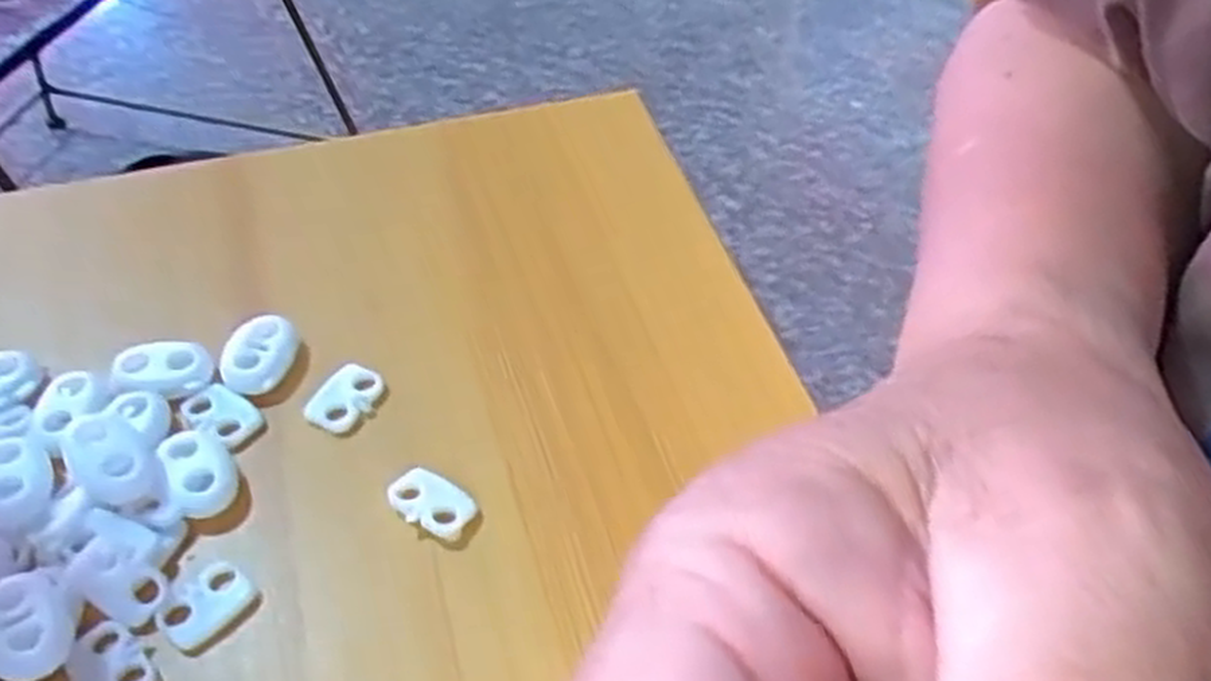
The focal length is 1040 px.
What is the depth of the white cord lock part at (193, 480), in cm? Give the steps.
Endpoints: (197, 430), (197, 519)
True size ≈ 1.9 cm
Size in pixels = 519 - 430 = 89 px
Depth = focal length * true size / size in pixels = 1040 * 1.9 / 89 = 22.2 cm
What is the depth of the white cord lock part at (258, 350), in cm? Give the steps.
Endpoints: (260, 315), (259, 395)
True size ≈ 1.9 cm
Size in pixels = sqrt((260 - 259)^2 + (395 - 315)^2) = 80 px
Depth = focal length * true size / size in pixels = 1040 * 1.9 / 80 = 24.7 cm
